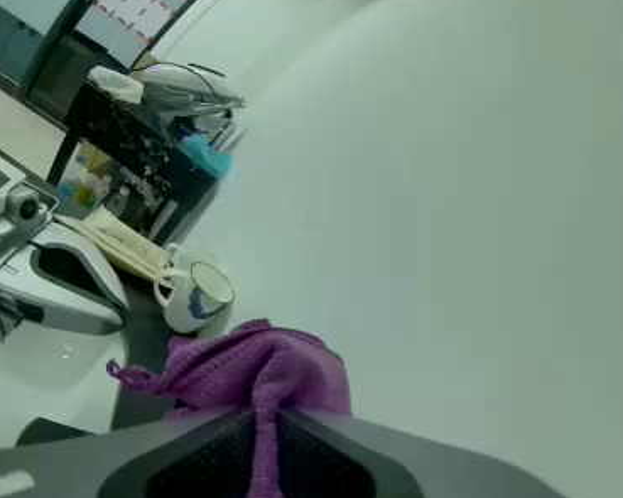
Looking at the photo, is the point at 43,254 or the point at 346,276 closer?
the point at 43,254

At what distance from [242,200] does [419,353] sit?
53.7cm

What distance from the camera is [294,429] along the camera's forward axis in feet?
0.280

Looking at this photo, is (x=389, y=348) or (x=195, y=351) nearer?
(x=195, y=351)

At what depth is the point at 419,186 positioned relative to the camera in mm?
262

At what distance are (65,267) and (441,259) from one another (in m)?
0.317

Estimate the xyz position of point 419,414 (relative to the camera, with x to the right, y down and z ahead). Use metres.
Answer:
(0.073, 0.104, 0.142)

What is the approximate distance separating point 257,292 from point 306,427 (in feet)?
0.869

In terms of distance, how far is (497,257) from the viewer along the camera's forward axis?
0.172 metres

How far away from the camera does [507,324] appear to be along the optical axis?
143 millimetres

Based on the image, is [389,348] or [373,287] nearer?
[389,348]

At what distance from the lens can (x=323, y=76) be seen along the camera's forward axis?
2.716ft

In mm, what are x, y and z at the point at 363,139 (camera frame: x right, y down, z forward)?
(84, -173, 394)

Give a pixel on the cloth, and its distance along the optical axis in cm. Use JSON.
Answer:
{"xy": [254, 400], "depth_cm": 9.7}

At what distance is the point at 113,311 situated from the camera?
0.514 feet

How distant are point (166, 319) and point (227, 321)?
3.96 inches

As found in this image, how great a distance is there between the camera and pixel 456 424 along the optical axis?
4.94 inches

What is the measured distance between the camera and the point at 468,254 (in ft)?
0.618
